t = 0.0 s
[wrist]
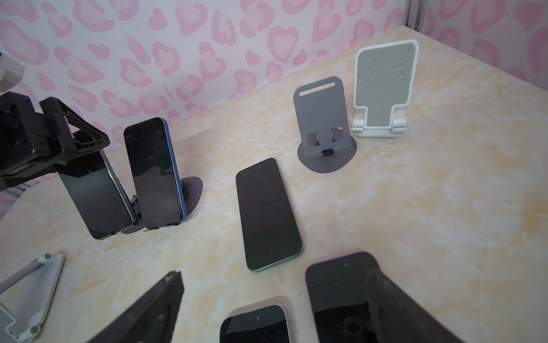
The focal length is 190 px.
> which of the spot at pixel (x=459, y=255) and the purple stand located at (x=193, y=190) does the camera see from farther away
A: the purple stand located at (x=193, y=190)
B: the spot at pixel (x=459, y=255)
A
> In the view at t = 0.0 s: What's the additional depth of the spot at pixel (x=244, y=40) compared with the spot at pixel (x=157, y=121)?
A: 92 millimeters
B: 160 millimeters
B
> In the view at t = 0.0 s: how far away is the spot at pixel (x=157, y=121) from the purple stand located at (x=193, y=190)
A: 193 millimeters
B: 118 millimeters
B
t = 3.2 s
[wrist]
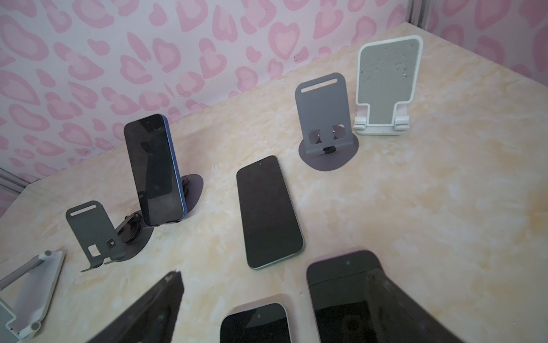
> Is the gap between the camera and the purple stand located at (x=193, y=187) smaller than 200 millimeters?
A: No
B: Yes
A
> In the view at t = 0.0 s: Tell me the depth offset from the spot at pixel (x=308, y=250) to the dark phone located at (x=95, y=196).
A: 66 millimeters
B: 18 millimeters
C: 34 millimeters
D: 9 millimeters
A
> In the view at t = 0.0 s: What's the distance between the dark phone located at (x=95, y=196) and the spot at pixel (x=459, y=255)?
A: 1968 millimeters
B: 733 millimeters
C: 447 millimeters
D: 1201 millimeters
C
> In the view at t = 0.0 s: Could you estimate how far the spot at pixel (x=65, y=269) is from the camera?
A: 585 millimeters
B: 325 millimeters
B
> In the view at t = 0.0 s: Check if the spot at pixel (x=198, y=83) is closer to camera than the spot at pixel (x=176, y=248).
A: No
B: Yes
A
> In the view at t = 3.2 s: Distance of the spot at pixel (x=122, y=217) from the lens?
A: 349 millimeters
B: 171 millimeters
A
